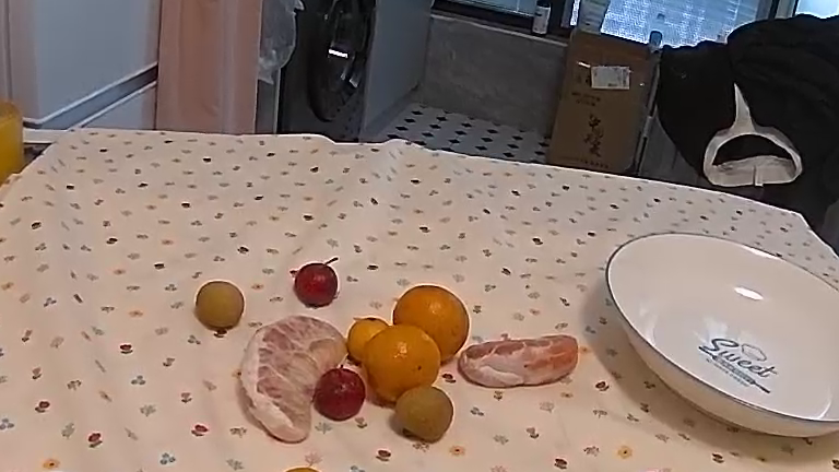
### how wide would u say the peeled pomelo wedge near (x=297, y=350) is
I need it in millimetres. No need to be exact.
The peeled pomelo wedge near (x=297, y=350): about 39 mm.

### Which of these is closer to the viewer: the red fruit near (x=340, y=394) or the white plate?
The red fruit, it seems.

